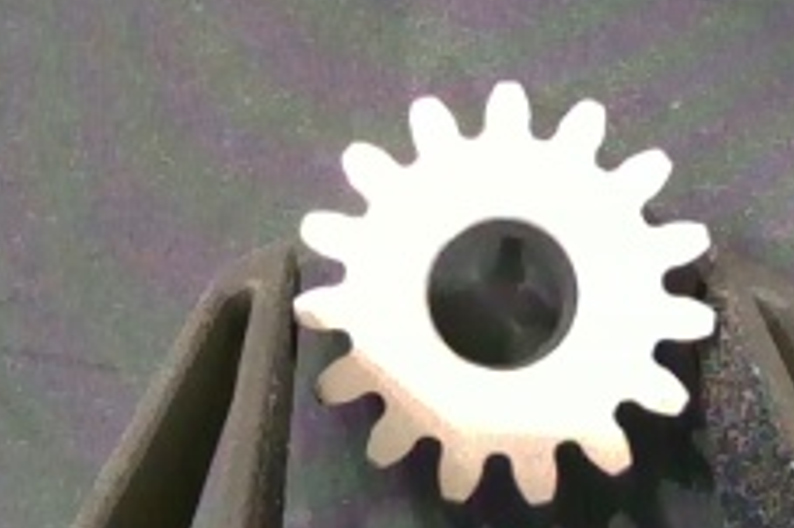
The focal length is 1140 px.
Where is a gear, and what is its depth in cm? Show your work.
Pixel: (512, 197)
Endpoints: (497, 451), (513, 81)
Span in pixels = √((513 - 497)² + (451 - 81)²) = 370 px
Actual span ≈ 3.7 cm
Distance from the camera = focal length × actual span / span in pixels = 1140 × 3.7 / 370 = 11.4 cm
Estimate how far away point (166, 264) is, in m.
0.14
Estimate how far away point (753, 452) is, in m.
0.10
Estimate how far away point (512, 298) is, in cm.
13.7
